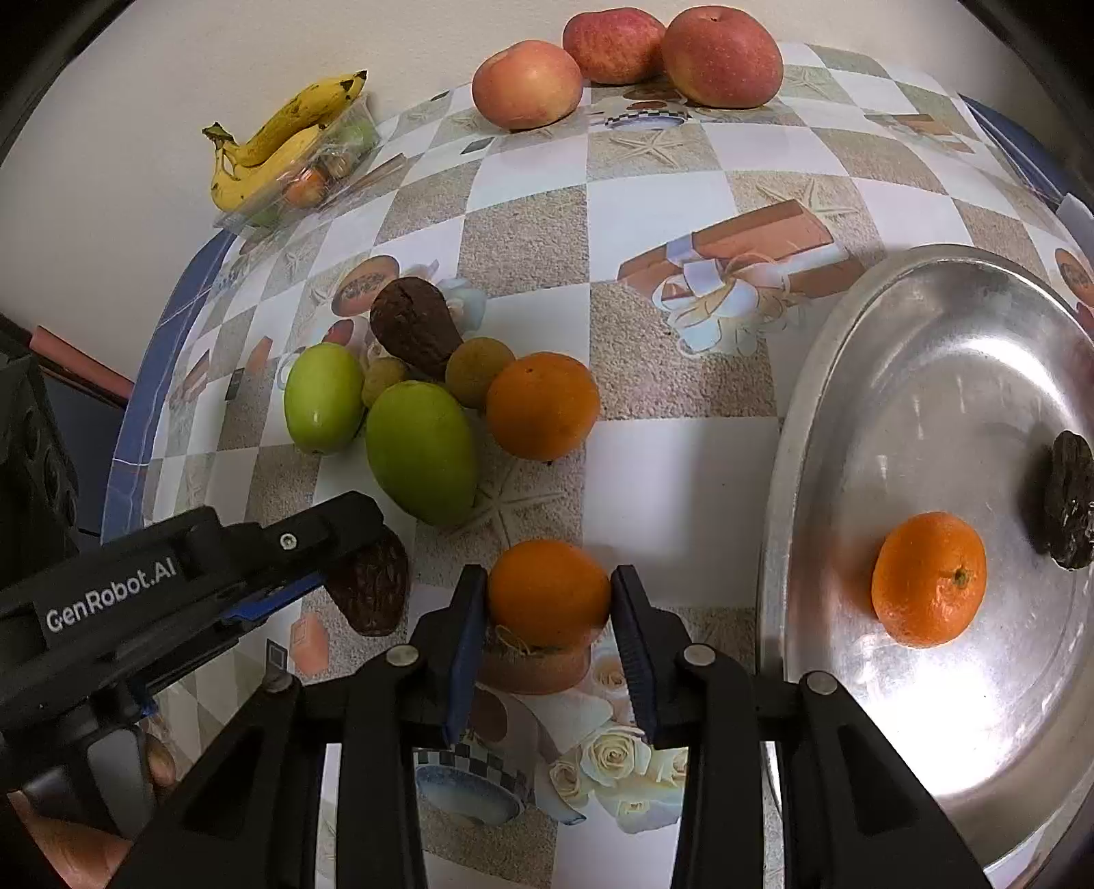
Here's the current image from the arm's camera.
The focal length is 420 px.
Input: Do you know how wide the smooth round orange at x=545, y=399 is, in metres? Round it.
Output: 0.04 m
